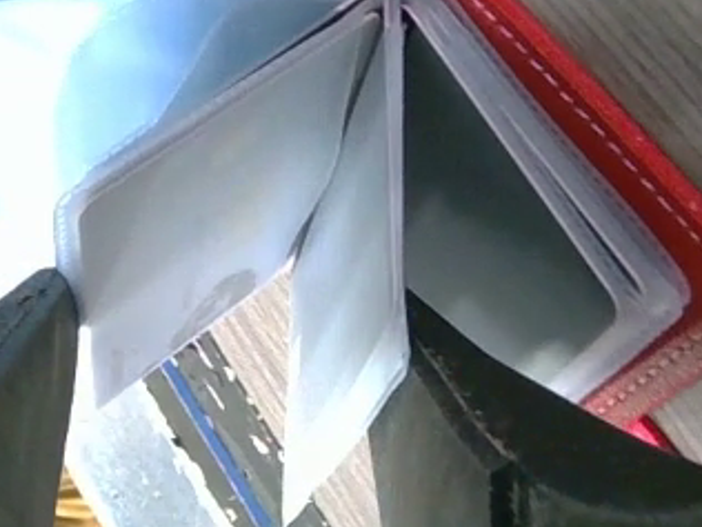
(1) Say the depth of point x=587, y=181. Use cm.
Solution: 12.4 cm
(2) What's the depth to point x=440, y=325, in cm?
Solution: 12.2 cm
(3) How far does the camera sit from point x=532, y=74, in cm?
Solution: 12.7 cm
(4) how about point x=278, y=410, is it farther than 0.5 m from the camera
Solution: nope
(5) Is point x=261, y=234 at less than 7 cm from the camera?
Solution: nope
